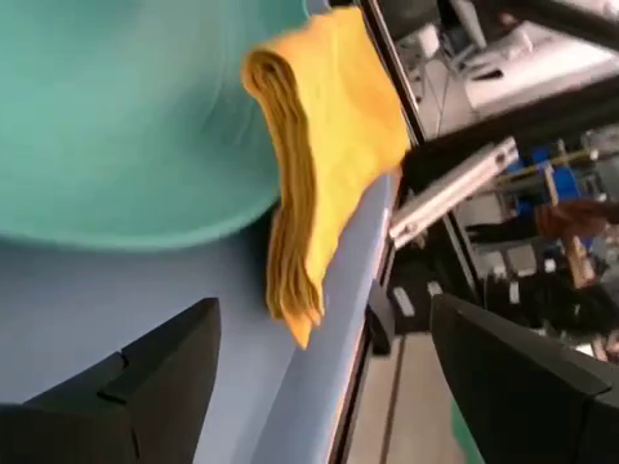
1. Less than 3 inches between the lens and the spot at pixel 119,169? Reply YES or NO.
NO
2. The spot at pixel 186,427 is how far from the camera, in inches?
Roughly 3.1 inches
3. Are the camera and the spot at pixel 44,195 more than 3.1 inches apart? Reply YES or NO.
YES
4. Camera-to-spot at pixel 377,245 range, in inches?
Roughly 10.8 inches
